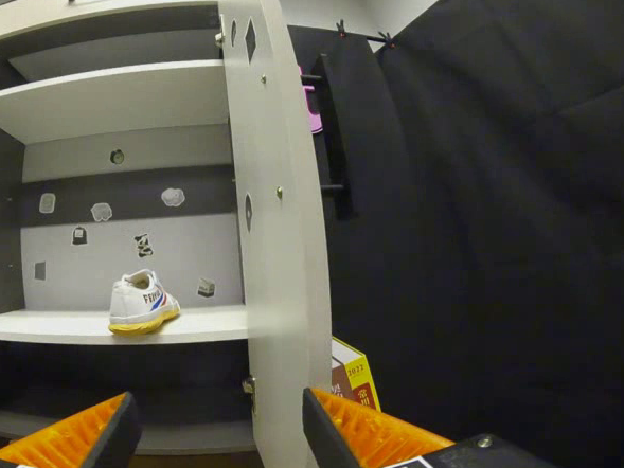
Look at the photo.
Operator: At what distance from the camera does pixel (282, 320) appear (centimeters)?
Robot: Approximately 23.0 centimeters.
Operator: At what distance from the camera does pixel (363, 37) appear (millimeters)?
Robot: I'd say 1117 millimeters.
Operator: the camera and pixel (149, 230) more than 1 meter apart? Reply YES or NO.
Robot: NO
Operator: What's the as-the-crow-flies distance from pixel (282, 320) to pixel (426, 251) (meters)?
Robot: Around 0.844 meters, point to point.
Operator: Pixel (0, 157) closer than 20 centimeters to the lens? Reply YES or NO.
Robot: NO
